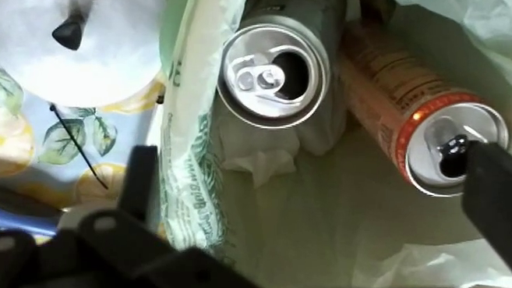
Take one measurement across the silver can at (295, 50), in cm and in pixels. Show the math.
True size ≈ 4.7 cm
Edges: (233, 35), (330, 59)
Size in the image = √((330 − 233)² + (59 − 35)²) = 100 px
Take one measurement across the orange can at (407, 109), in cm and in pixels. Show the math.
True size ≈ 4.7 cm
Edges: (379, 142), (437, 74)
Size in the image = √((437 − 379)² + (142 − 74)²) = 89 px
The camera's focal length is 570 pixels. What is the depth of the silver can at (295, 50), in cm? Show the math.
Distance from the camera = focal length × true size ÷ size in the image = 570 × 4.7 ÷ 100 = 26.8 cm
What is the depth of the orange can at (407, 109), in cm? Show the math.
Distance from the camera = focal length × true size ÷ size in the image = 570 × 4.7 ÷ 89 = 30.1 cm
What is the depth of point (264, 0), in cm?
29.5
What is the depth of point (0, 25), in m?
0.451
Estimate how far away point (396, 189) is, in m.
0.373
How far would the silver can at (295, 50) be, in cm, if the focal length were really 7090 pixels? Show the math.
Distance from the camera = focal length × true size ÷ size in the image = 7090 × 4.7 ÷ 100 = 333.2 cm
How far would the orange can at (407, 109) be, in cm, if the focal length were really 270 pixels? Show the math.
Distance from the camera = focal length × true size ÷ size in the image = 270 × 4.7 ÷ 89 = 14.3 cm
